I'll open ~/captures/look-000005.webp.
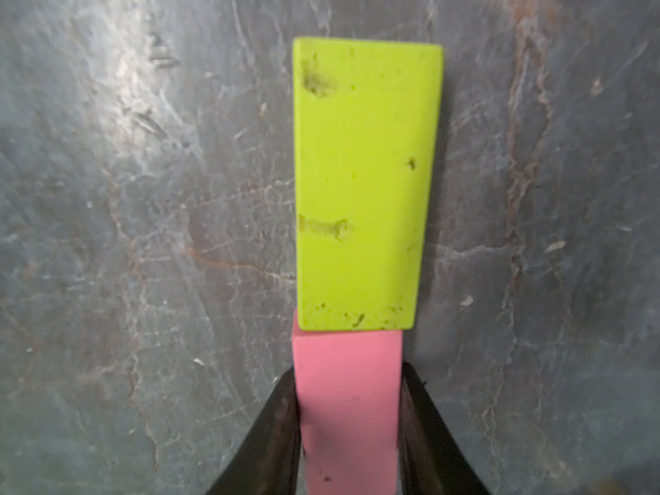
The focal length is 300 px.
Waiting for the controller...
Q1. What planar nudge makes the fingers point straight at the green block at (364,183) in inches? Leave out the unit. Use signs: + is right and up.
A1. [+0.1, +2.6]

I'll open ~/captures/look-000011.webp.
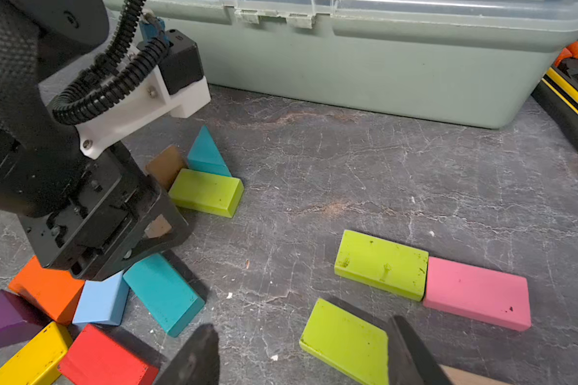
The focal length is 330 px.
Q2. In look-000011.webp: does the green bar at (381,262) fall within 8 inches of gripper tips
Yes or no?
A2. yes

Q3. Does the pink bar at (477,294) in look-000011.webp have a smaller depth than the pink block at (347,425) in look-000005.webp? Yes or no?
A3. no

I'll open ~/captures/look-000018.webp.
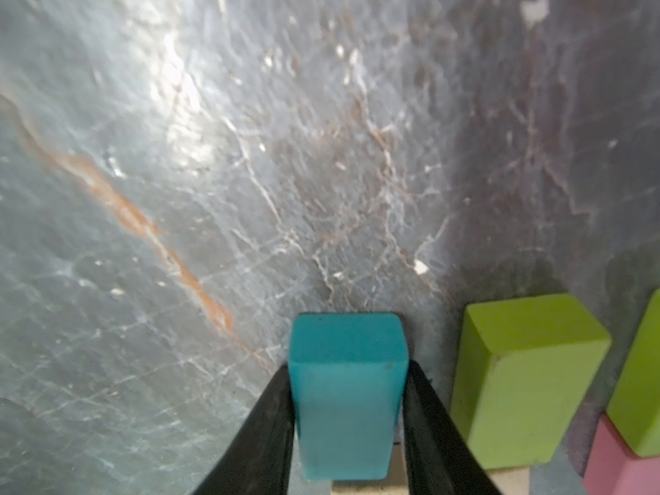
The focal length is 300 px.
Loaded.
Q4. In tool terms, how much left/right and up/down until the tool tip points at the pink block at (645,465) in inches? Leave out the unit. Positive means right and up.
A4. [+4.1, -1.2]

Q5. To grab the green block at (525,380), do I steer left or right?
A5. right

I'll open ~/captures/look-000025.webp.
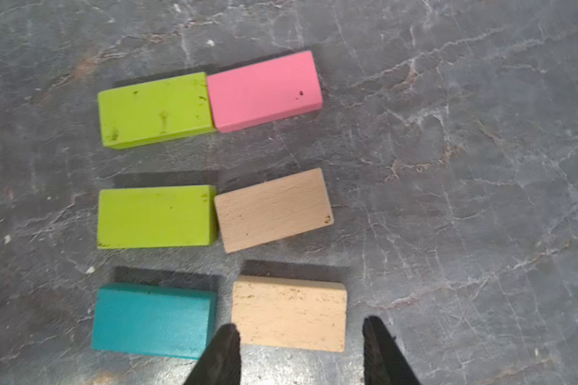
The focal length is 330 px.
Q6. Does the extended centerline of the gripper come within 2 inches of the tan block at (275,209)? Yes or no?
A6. yes

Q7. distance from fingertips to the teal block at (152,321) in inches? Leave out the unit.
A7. 4.4

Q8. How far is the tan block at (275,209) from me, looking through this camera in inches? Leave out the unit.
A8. 6.9

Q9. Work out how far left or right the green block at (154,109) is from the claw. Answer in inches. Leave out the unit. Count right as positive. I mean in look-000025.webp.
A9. -3.2

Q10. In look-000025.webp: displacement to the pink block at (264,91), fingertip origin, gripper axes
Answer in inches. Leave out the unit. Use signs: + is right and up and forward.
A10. [-0.8, +1.6, +4.5]

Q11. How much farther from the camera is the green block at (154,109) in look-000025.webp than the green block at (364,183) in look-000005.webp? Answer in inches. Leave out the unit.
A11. 4.6

